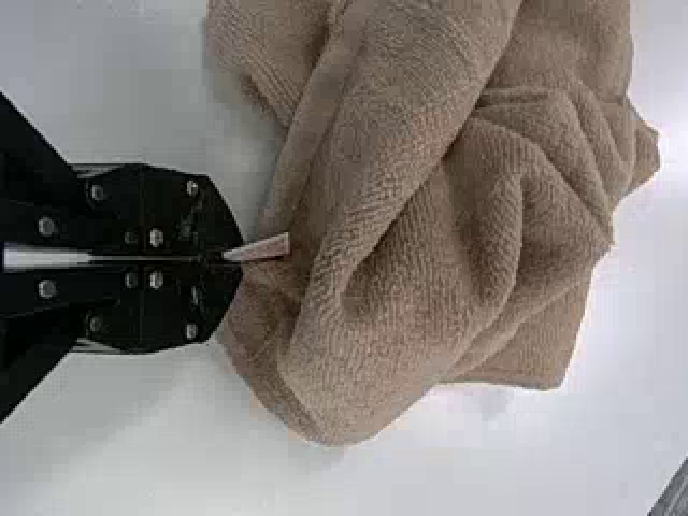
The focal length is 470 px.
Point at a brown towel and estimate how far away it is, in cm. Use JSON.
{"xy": [467, 155], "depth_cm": 17.6}
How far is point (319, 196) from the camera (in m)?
0.179
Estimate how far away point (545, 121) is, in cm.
18.5
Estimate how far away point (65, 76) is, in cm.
16.6
